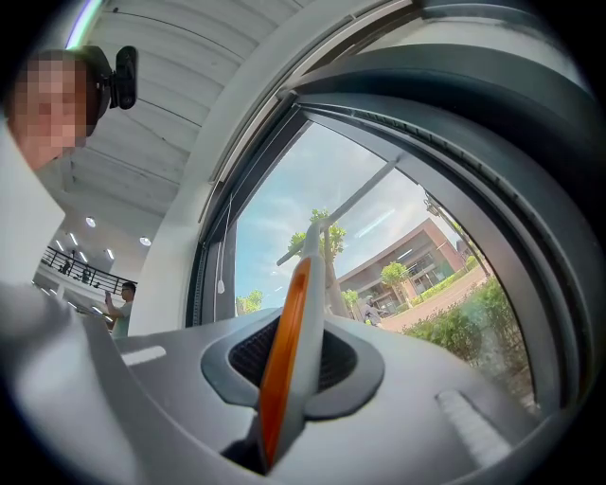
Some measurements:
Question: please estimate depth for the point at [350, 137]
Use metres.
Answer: Roughly 0.233 metres from the viewpoint.

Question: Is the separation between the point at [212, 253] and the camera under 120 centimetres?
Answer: yes

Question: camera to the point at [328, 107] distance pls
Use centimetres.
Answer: It's roughly 20.5 centimetres from the lens.

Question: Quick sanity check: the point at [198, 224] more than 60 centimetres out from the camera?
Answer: yes

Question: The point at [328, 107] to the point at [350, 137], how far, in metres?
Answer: Just about 0.071 metres.

